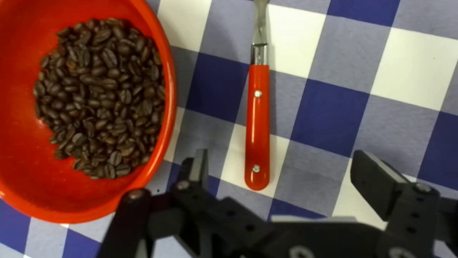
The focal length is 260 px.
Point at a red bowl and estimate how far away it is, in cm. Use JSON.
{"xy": [50, 191], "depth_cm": 18.4}
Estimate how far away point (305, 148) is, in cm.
18.0
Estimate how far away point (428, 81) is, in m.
0.161
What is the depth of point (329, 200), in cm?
17.9
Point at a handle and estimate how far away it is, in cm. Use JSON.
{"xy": [256, 143], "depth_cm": 17.6}
